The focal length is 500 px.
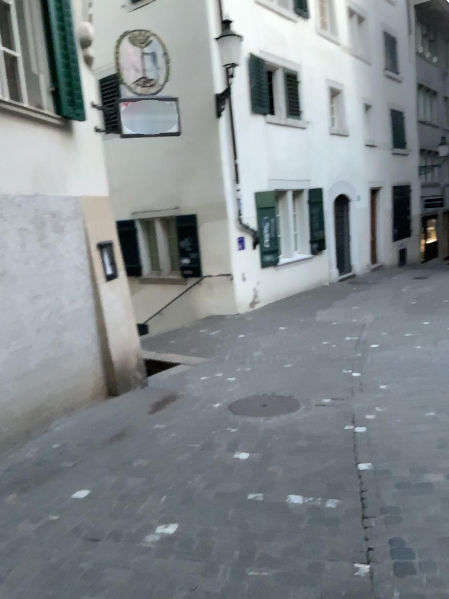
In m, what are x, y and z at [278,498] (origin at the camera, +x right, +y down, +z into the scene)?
(0.32, 1.20, 2.95)

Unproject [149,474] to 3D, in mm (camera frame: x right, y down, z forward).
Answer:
(-489, 1206, 3336)

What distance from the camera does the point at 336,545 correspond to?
8.02ft

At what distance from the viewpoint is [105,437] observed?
4.11 meters

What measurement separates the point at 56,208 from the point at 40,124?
2.51ft

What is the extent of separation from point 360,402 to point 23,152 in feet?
12.3

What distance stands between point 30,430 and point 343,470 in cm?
255

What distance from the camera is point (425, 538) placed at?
8.09 feet

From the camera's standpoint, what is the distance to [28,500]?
301 centimetres

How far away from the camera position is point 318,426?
420 cm

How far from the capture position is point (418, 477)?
124 inches

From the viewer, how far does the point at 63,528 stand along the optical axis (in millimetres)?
2668

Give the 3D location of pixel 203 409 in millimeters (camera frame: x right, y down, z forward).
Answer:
(-191, 1109, 4793)

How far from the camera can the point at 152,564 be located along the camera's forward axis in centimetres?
232

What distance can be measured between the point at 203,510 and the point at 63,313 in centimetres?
267

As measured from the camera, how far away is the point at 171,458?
3607 millimetres
